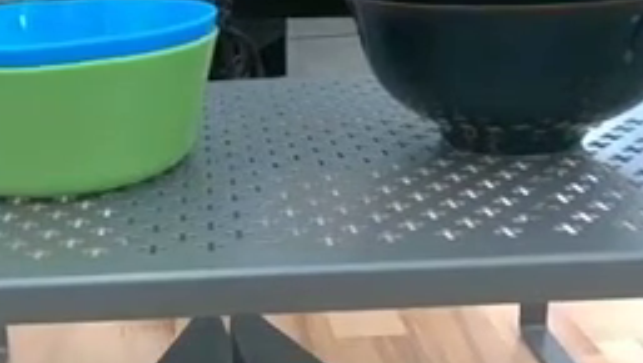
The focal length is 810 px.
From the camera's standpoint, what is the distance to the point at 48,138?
0.238 metres

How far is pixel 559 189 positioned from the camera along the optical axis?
26.3 cm

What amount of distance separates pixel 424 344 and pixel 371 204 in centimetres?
23.9

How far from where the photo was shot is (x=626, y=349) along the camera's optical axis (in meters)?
0.473

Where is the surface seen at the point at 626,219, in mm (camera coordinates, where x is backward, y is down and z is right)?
(-239, 10, 80)

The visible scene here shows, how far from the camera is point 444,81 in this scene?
0.863 feet

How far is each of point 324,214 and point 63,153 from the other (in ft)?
0.267

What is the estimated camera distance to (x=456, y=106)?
0.268m

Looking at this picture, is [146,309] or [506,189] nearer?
[146,309]

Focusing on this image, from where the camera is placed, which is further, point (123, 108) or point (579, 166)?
point (579, 166)

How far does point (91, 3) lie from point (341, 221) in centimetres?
16.0

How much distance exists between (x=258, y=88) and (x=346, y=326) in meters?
0.164

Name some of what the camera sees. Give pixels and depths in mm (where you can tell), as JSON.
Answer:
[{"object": "dark bowl", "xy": [524, 53], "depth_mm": 247}, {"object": "green bowl", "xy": [61, 113], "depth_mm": 234}, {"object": "light blue bowl", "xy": [48, 26]}]

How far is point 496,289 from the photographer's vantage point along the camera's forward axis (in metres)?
0.215

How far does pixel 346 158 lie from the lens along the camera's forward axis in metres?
0.293

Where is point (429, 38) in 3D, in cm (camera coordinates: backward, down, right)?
(-25.8, -4.3, 3.1)

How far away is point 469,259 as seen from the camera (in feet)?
0.706

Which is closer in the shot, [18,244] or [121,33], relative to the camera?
[18,244]
